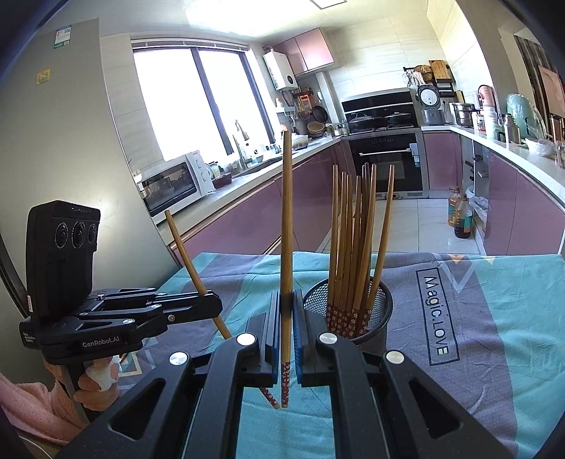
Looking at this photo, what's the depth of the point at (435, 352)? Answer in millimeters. The distance from the camera to the point at (435, 352) is 177 mm.
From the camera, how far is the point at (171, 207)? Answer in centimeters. From where the picture was taken, the point at (171, 207) is about 86.3 cm away.
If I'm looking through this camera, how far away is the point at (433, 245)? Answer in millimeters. The point at (433, 245) is at a depth of 1324 mm.
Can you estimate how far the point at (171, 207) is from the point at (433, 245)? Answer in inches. From the point at (433, 245) to the point at (171, 207) it is 66.2 in.
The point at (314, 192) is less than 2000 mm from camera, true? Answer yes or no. yes
